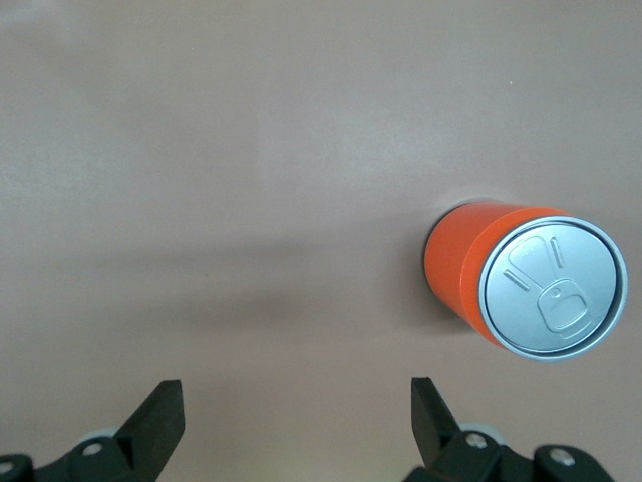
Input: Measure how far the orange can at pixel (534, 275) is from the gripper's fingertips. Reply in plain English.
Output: Straight-line range from the fingertips to the orange can at pixel (534, 275): 37.0cm.
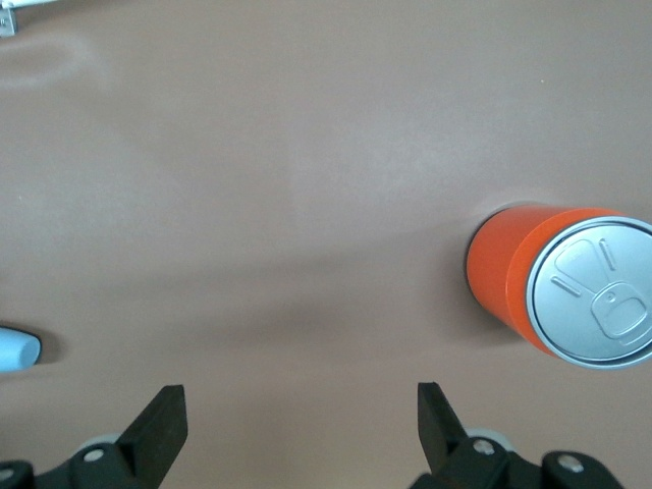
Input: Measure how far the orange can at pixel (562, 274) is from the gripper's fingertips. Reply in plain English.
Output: Straight-line range from the fingertips to the orange can at pixel (562, 274): 37.4cm.
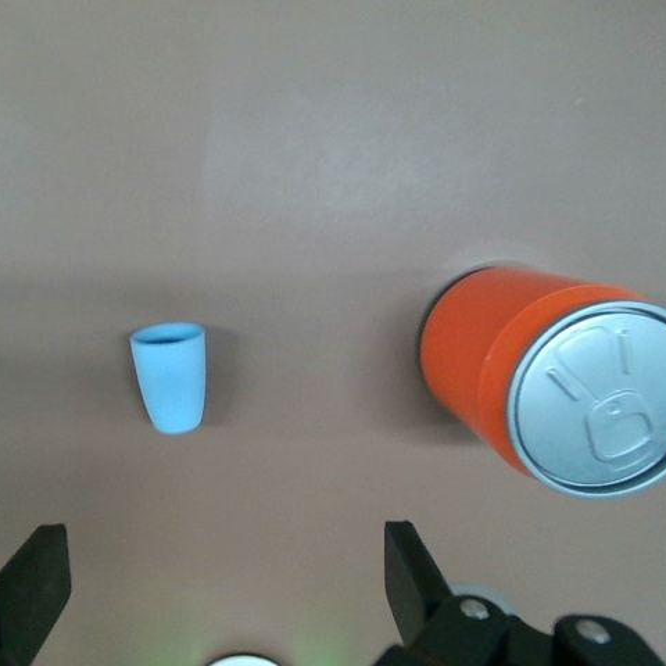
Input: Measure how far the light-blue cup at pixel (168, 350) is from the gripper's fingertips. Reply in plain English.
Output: Straight-line range from the fingertips to the light-blue cup at pixel (168, 350): 40.0cm.
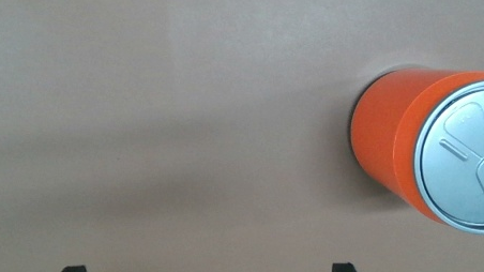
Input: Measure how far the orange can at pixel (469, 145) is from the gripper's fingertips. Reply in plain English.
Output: Straight-line range from the fingertips to the orange can at pixel (469, 145): 37.9cm.
